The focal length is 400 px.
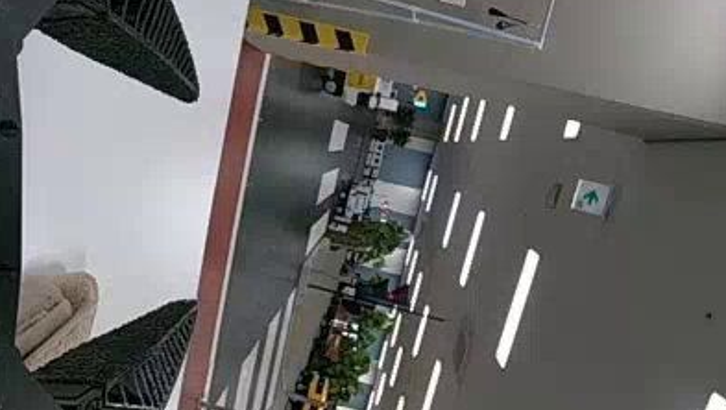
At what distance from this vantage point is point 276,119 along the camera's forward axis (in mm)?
3633

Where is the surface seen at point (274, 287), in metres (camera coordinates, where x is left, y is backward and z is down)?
(1.137, -5.111, 1.051)

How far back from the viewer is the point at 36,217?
0.963ft

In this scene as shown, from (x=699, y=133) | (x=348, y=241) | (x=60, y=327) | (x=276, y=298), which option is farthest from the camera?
(x=348, y=241)

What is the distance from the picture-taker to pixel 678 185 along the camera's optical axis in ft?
7.613

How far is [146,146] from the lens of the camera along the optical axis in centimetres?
40.8

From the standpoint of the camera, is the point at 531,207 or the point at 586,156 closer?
the point at 586,156

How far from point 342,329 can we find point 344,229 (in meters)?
2.712

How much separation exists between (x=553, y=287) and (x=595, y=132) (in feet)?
4.591

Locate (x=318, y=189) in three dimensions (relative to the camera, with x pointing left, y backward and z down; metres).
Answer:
(0.746, -6.687, -0.264)

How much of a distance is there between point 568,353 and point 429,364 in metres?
4.694

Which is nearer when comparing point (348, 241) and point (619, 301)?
point (619, 301)

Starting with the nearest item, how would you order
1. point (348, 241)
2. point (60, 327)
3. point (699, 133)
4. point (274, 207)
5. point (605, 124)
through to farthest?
1. point (60, 327)
2. point (699, 133)
3. point (605, 124)
4. point (274, 207)
5. point (348, 241)

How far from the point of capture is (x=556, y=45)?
191.0 centimetres

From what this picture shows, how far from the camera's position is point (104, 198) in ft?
1.193

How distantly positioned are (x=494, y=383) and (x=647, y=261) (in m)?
2.519

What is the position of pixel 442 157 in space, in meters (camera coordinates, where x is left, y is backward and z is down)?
(-2.094, -10.632, -1.251)

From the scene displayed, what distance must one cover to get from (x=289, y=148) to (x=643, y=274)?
10.856 ft

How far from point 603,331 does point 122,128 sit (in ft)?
10.249

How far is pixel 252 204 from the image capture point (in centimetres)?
355.7

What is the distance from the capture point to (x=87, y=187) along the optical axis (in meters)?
0.340

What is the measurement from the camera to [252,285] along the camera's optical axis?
4.111 m

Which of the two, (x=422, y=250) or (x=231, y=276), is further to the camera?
(x=422, y=250)
